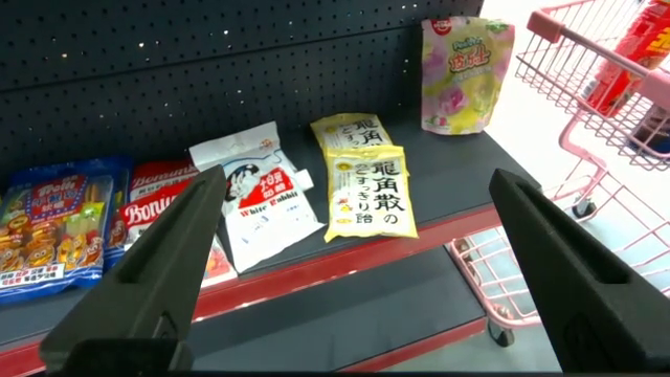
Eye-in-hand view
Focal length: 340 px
- Okay, how far behind the spot at (22, 303) does the spot at (41, 109) sit? I need it in inches. Just the number.
= 3
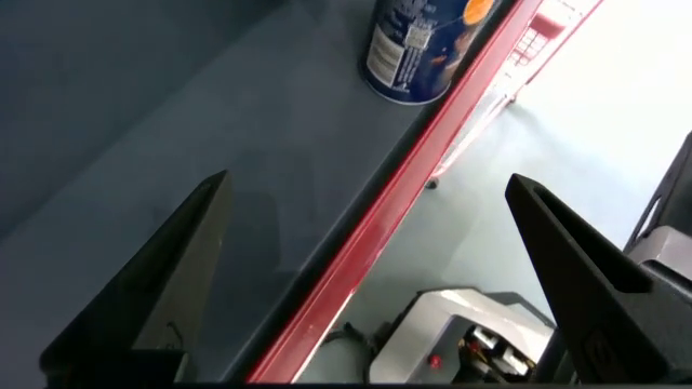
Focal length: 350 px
- Okay, how far behind the spot at (567, 219) does the spot at (249, 296) sit? I need it in inches. Just the number.
= 3
